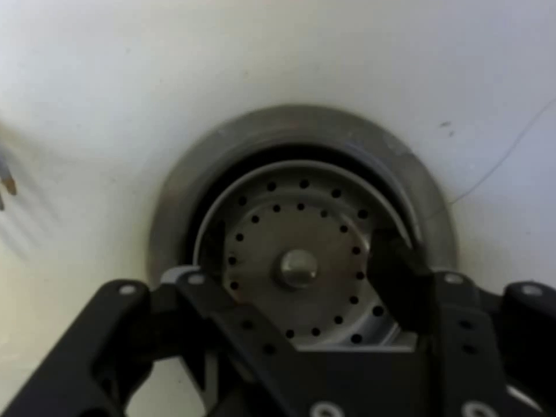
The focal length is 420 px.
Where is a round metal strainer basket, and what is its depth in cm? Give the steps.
Pixel: (291, 220)
Opposite edges: (229, 185), (380, 300)
Apparent size = √((380 − 229)² + (300 − 185)²) = 190 px
Actual size ≈ 7.0 cm
Distance from the camera = focal length × actual size / apparent size = 420 × 7.0 / 190 = 15.5 cm
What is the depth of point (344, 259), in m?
0.16
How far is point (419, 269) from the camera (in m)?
0.13
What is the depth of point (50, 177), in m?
0.16
